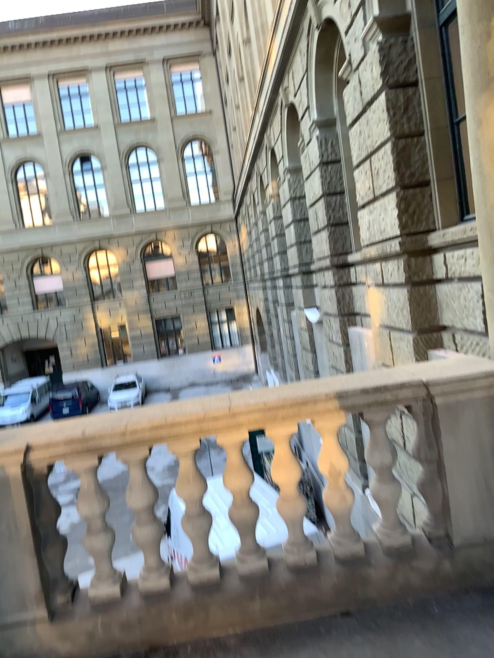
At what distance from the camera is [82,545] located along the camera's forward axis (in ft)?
8.36

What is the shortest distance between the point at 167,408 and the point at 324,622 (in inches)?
45.3

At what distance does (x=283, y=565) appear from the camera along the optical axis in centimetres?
249

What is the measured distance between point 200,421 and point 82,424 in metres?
0.54

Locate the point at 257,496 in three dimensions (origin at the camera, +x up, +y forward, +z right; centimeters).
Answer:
(-81, 254, 5)

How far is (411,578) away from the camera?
2482 mm

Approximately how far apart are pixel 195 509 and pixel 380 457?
0.89 metres

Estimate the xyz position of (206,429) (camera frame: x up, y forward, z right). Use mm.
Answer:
(-472, 2404, -175)

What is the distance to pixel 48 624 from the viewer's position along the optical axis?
2.40 m

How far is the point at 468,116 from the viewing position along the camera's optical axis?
2510mm

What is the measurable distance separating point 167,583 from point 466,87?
2652 mm

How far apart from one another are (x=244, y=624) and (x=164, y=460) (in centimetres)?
80

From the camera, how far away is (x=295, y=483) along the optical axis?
2.51 m

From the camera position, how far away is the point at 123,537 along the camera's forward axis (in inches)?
101

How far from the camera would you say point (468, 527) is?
97.9 inches

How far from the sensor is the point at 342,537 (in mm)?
2547

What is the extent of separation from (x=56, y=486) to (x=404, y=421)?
1.61 meters

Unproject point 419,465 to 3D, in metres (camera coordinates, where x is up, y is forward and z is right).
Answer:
(-0.68, 2.58, 0.82)
